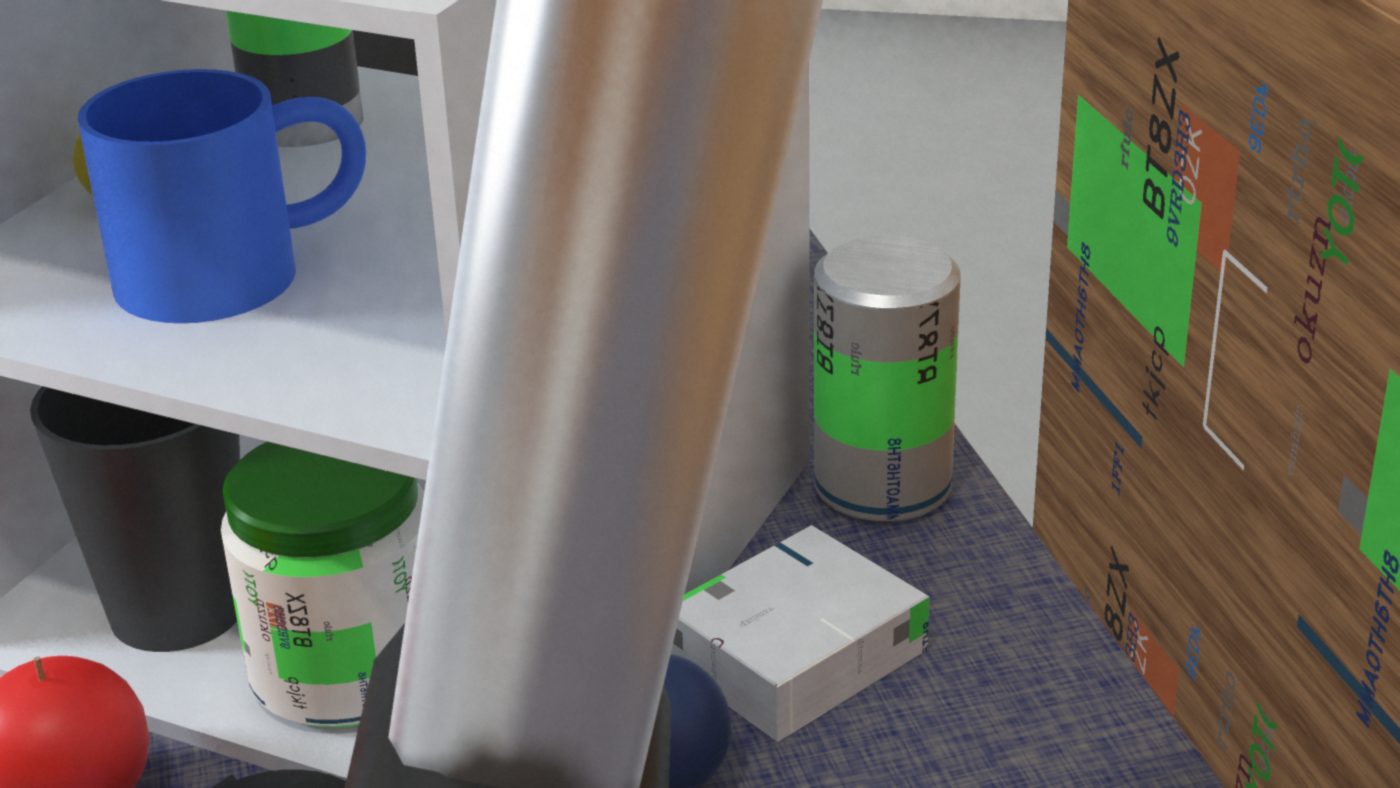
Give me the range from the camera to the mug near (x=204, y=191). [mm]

772

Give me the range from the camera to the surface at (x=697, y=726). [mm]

784

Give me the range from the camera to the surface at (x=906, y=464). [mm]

949

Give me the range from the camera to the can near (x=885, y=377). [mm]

924

